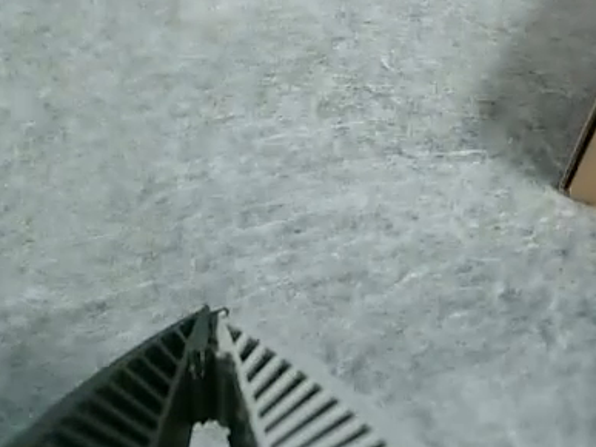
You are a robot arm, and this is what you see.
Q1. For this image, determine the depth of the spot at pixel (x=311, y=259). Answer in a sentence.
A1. The spot at pixel (x=311, y=259) is at a depth of 23.2 centimetres.

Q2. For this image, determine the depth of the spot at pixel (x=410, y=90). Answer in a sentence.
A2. The spot at pixel (x=410, y=90) is at a depth of 28.3 centimetres.

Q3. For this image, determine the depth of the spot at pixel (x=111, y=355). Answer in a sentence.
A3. The spot at pixel (x=111, y=355) is at a depth of 21.0 centimetres.

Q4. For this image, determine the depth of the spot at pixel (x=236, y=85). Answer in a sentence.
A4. The spot at pixel (x=236, y=85) is at a depth of 28.7 centimetres.

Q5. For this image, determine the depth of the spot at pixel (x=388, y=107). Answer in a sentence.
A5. The spot at pixel (x=388, y=107) is at a depth of 27.8 centimetres.

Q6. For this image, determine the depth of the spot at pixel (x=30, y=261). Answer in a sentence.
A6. The spot at pixel (x=30, y=261) is at a depth of 23.3 centimetres.

